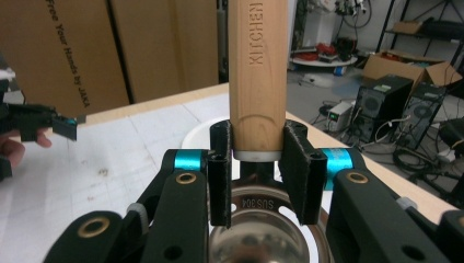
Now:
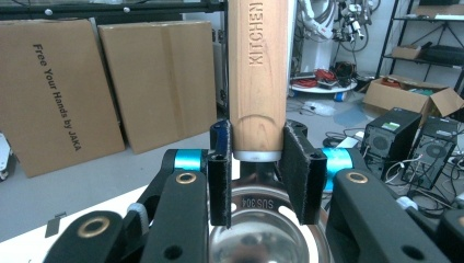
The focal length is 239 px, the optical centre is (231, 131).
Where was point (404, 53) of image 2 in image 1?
[405, 27]
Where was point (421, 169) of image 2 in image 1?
[408, 129]
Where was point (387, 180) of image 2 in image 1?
[376, 140]
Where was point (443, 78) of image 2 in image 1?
[442, 53]
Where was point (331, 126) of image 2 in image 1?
[328, 96]
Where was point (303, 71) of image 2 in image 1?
[305, 45]
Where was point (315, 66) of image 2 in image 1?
[317, 40]
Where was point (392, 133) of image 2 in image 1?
[383, 94]
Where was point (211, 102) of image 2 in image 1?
[214, 68]
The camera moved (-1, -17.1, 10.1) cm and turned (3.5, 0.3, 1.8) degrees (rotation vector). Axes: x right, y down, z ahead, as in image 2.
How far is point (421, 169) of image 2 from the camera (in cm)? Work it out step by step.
In image 1: (408, 129)
Lens distortion: small
Without the rotation = (408, 129) rotated by (-3.5, -0.3, -1.8) degrees = (406, 138)
Parallax in y = 138 - 169 = -31 px
Pixels from centre = 138 - 131 = 7 px
Depth = (focal length * move down - pixels from centre * move ahead) / parallax = (239 * (-17.1) - 7 * 10.1) / (-31) = (-4086.9 - 70.7) / (-31) = -4157.6 / (-31) = 134.1 cm
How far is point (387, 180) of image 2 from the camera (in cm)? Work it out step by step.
In image 1: (376, 140)
Lens distortion: small
Without the rotation = (376, 140) rotated by (-3.5, -0.3, -1.8) degrees = (375, 150)
Parallax in y = 150 - 180 = -30 px
Pixels from centre = 150 - 131 = 19 px
Depth = (focal length * move down - pixels from centre * move ahead) / parallax = (239 * (-17.1) - 19 * 10.1) / (-30) = (-4086.9 - 191.9) / (-30) = -4278.8 / (-30) = 142.6 cm
